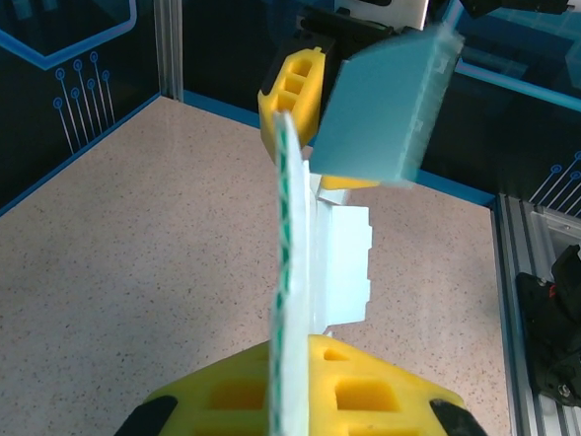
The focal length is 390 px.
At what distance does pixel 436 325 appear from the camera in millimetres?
522

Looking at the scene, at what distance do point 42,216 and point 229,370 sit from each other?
1.881 feet

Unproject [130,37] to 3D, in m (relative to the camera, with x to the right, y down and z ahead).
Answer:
(-0.286, -0.323, 0.685)

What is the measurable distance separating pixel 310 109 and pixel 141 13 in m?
0.64

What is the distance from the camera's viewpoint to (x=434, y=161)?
76.8 cm

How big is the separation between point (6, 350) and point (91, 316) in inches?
3.30

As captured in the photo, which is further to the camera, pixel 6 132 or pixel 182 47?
pixel 182 47

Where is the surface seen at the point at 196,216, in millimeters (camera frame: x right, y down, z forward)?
(-142, -2, 587)

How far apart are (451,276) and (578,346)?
0.18m

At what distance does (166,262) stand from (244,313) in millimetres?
128

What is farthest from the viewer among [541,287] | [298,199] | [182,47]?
[182,47]

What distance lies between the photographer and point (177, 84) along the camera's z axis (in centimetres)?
82.5

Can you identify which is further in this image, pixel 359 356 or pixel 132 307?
pixel 132 307

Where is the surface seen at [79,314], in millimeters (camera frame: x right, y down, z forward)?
(-246, 112, 449)

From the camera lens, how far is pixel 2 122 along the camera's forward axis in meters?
0.51

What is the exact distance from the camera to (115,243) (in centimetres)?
52.7

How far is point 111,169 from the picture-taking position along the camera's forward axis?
625 mm

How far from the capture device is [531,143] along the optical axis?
2.245ft

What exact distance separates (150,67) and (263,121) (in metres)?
0.68

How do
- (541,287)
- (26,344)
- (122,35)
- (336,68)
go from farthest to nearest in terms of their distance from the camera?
1. (122,35)
2. (541,287)
3. (26,344)
4. (336,68)

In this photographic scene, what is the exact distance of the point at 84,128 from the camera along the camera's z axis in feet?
2.15

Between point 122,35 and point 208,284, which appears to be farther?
point 122,35

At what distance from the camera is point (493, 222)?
0.71 m
